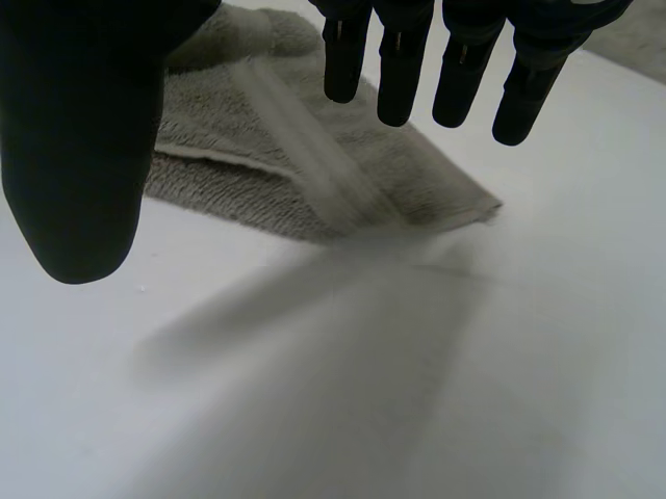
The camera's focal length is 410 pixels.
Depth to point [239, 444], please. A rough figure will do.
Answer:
Its depth is about 13 centimetres.
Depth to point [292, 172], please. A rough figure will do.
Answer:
Its depth is about 23 centimetres.
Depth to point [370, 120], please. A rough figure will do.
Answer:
Its depth is about 28 centimetres.
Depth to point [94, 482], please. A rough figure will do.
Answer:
Its depth is about 12 centimetres.
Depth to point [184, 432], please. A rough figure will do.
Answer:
Its depth is about 13 centimetres.
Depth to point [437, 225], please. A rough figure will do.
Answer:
Its depth is about 23 centimetres.
